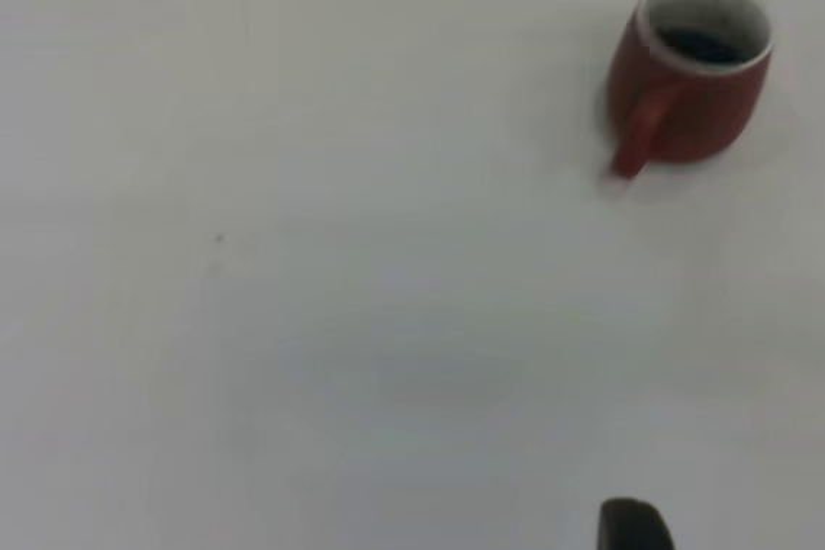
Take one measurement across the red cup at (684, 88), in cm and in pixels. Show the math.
Actual size ≈ 9.2 cm
Endpoints: (608, 88), (760, 88)
Apparent size = 760 - 608 = 152 px
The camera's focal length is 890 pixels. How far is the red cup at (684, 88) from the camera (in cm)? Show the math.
Depth = focal length × actual size / apparent size = 890 × 9.2 / 152 = 53.9 cm
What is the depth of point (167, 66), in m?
0.60
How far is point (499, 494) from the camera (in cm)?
48.7
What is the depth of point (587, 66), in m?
0.62
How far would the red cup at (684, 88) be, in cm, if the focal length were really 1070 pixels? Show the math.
Depth = focal length × actual size / apparent size = 1070 × 9.2 / 152 = 64.8 cm
